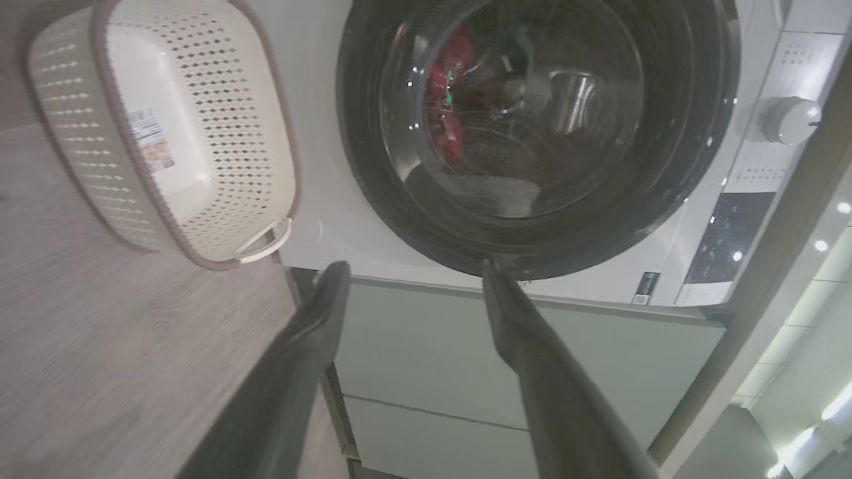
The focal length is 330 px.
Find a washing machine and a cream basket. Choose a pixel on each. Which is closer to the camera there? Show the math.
Washing machine: at (557, 137), depth ≈ 50.3 cm
Cream basket: at (155, 77), depth ≈ 44.3 cm
Compare the depths: 44.3 < 50.3
Closer: cream basket
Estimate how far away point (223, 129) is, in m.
0.517
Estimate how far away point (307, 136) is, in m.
0.553
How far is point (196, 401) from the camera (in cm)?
56.0
